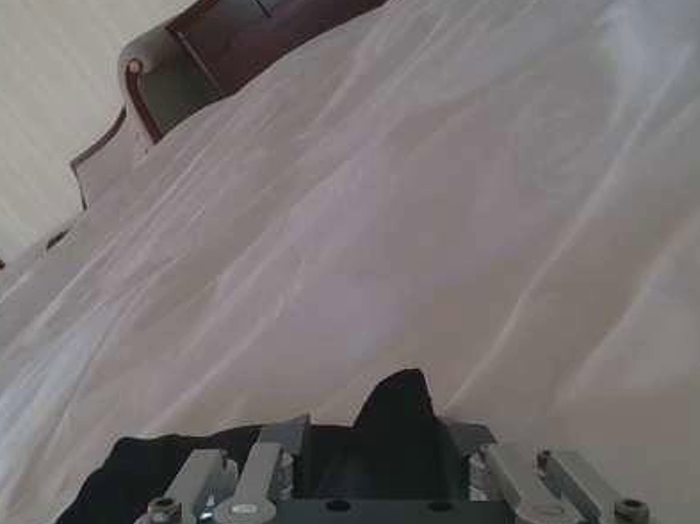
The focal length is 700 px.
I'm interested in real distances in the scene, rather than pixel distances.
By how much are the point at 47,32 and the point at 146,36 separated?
99.6cm

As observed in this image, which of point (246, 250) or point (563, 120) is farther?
point (246, 250)

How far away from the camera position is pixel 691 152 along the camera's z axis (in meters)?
0.283

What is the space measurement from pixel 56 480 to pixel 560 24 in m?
0.444

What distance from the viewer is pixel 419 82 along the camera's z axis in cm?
59.3

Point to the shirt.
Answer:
[392,405]

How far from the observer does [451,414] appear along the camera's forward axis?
0.808 ft

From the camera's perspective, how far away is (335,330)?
13.30 inches

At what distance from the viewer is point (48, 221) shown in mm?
4080

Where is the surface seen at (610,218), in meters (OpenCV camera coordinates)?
(0.106, -0.018, 0.287)

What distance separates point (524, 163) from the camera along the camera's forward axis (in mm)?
369

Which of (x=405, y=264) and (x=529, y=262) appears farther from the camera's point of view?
(x=405, y=264)

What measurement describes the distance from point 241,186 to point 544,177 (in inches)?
15.59

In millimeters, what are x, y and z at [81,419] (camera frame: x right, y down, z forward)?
(-166, 98, 425)

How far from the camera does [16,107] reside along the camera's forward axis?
3.746 metres

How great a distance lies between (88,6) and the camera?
11.219ft

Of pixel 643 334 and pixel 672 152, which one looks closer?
pixel 643 334

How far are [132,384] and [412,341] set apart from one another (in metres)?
0.205
